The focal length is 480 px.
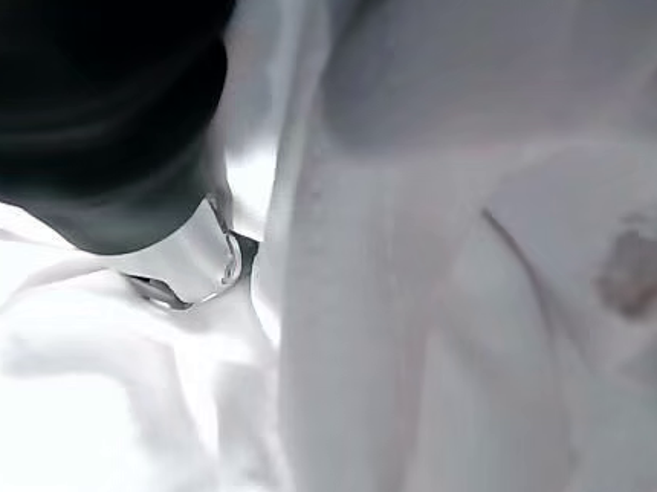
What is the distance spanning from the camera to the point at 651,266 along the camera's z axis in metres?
0.124

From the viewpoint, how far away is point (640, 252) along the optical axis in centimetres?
12.3

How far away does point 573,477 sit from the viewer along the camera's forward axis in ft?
0.459

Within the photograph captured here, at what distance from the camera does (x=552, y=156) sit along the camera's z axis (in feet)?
0.343

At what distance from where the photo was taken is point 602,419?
0.137 m
